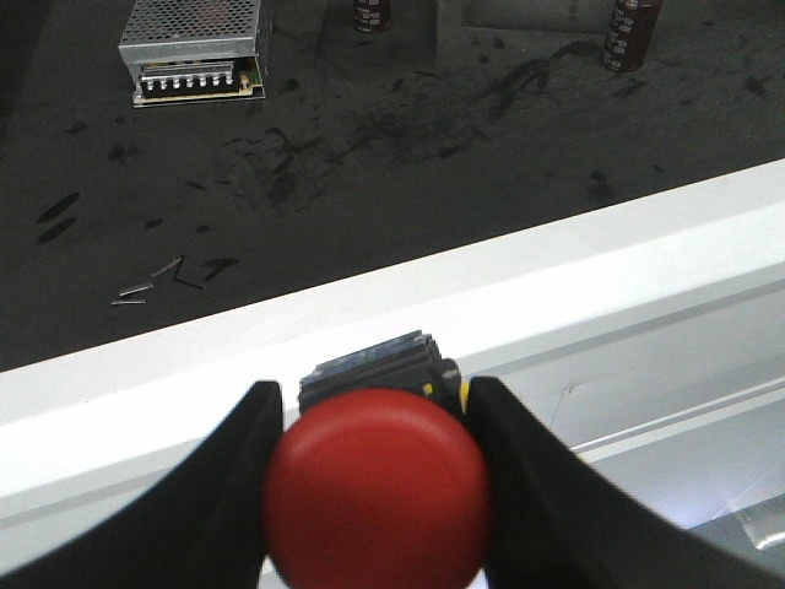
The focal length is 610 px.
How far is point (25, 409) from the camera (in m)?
0.27
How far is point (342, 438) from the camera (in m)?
0.09
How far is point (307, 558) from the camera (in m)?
0.09
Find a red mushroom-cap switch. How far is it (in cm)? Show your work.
Position in the image: (377, 490)
Edge pixels: (264, 488), (488, 488)
Size in the image = 488 - 264 = 224 px
Actual size ≈ 3.4 cm
Distance from the camera = focal length × actual size / size in the image = 610 × 3.4 / 224 = 9.3 cm
